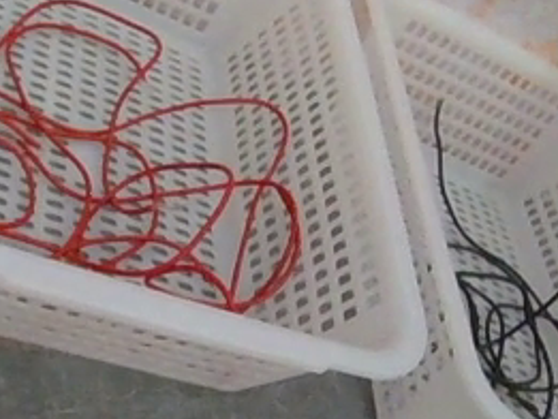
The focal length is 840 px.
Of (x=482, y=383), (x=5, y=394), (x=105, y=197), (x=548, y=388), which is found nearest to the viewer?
(x=5, y=394)

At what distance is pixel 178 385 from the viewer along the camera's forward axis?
0.426 metres

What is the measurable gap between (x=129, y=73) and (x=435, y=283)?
9.42 inches

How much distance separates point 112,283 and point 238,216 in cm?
21.4

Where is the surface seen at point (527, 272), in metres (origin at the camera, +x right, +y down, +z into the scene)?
(0.191, 0.051, 0.684)

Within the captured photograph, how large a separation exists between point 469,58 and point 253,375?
35.1cm

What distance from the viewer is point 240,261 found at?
45.9cm

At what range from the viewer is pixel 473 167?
0.720 meters

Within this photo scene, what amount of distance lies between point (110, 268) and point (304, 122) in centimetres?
15.3

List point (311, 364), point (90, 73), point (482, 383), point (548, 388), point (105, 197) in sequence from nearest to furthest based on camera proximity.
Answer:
point (311, 364) < point (482, 383) < point (105, 197) < point (90, 73) < point (548, 388)

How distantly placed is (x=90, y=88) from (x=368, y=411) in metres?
0.257

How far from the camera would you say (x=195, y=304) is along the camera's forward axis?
319mm

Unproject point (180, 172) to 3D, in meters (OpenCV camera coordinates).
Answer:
(-0.061, -0.023, 0.518)

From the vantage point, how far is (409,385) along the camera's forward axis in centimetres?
45.9

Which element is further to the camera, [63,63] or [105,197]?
[63,63]

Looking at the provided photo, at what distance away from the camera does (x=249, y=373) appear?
15.63 inches

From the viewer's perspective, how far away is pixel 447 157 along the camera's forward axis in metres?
0.707

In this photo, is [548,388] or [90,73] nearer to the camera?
[90,73]

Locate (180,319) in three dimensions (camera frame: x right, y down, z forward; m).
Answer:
(-0.037, 0.041, 0.311)

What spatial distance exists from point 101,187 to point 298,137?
0.395 ft

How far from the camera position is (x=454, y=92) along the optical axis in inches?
26.45

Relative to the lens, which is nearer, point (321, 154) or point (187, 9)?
point (321, 154)

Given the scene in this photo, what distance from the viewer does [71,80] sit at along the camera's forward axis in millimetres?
507
